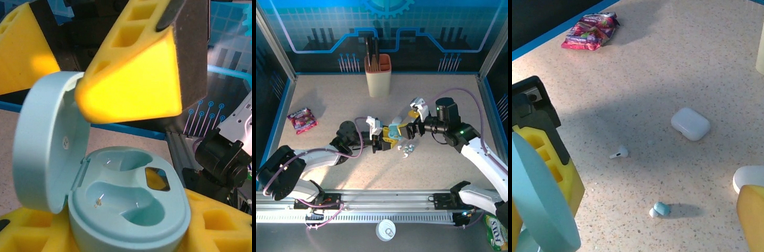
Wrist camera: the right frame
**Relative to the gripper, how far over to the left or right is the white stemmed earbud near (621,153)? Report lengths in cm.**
1.2 centimetres to the left.

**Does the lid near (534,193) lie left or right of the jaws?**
Left.

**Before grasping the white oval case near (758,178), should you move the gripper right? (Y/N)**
Y.

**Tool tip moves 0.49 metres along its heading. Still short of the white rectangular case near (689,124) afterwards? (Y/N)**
N.

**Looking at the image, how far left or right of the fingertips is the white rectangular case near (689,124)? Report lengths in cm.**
9.8 centimetres to the right.

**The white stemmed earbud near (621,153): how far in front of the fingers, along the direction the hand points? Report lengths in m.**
0.247 metres.

